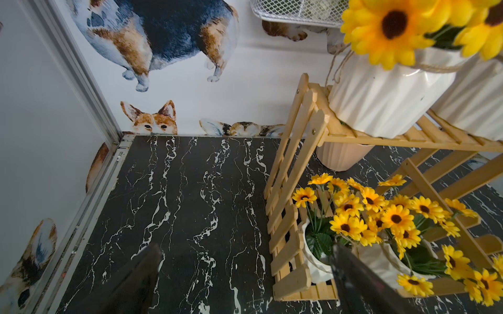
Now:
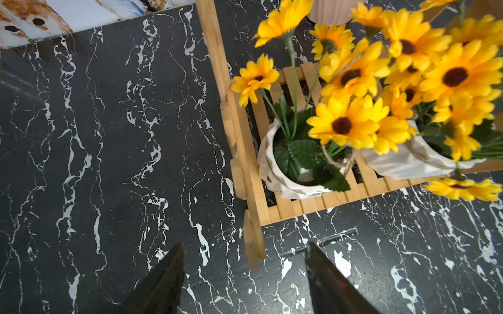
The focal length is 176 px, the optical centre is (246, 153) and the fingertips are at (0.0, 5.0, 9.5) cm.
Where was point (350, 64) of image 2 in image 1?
[348, 202]
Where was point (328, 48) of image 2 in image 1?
[336, 188]
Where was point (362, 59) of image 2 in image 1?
[352, 201]
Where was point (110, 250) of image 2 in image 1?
[163, 292]
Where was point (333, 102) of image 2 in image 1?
[341, 216]
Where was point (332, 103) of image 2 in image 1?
[340, 216]
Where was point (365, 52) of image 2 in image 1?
[353, 199]
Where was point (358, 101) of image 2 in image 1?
[352, 218]
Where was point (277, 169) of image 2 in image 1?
[307, 249]
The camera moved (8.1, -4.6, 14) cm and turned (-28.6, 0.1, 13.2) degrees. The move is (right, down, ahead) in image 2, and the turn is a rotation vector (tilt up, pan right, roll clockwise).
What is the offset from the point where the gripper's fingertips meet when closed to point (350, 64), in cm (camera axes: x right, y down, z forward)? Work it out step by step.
Same point in image 1: (348, 202)
Lens distortion: small, but non-square pixels can throw off triangulation
Depth ≈ 10.3 cm
Right of the camera ≈ 6.1 cm
Down from the camera ≈ -4.9 cm
Offset = (right, down, depth) − fingertips = (6.1, -4.9, 10.3) − (0.0, 5.0, 9.5) = (6.1, -9.9, 0.8) cm
Between the fingers? no
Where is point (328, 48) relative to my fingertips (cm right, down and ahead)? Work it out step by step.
Same point in image 1: (336, 188)
Lens distortion: small, but non-square pixels can throw off triangulation
Depth ≈ 16.0 cm
Right of the camera ≈ 7.5 cm
Down from the camera ≈ -9.0 cm
Offset = (right, down, depth) − fingertips = (7.5, -9.0, 16.0) − (0.0, 5.0, 9.5) = (7.5, -14.0, 6.5) cm
Between the fingers? no
